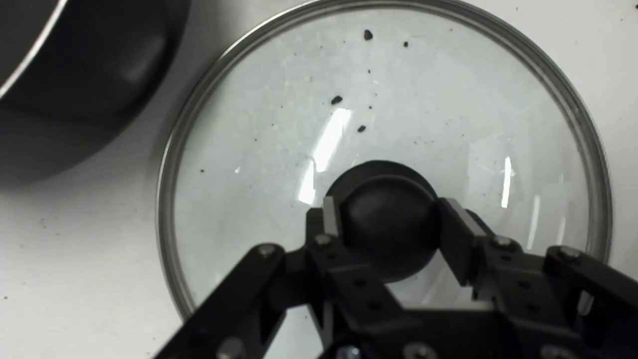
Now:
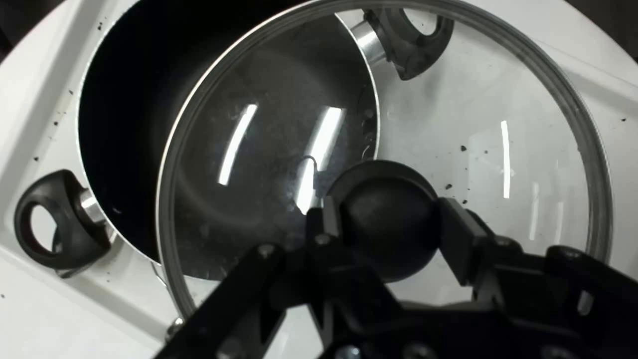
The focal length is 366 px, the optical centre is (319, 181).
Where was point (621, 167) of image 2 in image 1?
[622, 88]
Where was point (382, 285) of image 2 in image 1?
on the gripper
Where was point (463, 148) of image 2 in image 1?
[365, 34]
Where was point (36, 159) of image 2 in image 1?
out of view
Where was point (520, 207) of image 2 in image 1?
[450, 143]
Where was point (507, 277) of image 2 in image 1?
on the gripper
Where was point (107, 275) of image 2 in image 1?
out of view
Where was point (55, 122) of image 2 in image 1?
out of view
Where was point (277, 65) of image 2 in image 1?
out of view
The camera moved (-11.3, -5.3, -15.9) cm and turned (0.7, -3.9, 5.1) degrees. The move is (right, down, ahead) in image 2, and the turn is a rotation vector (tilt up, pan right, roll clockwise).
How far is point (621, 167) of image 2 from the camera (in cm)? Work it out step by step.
Match in image 1: (622, 88)
Lens distortion: small
With the camera's turn undone = (622, 88) rotated by (-0.7, 3.9, -5.1) degrees = (655, 58)
Parallax in y = 58 - 167 = -109 px
Pixels from centre = 58 - 181 = -123 px
Depth = (focal length × move down - pixels from centre × move ahead) / parallax = (366 × (-5.3) - (-123) × (-15.9)) / (-109) = (-1939.8 - 1955.7) / (-109) = -3895.5 / (-109) = 35.7 cm
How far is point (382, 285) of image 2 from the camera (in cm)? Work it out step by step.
Match in image 1: it moves with the camera, so can't triangulate
Depth ≈ 9.6 cm
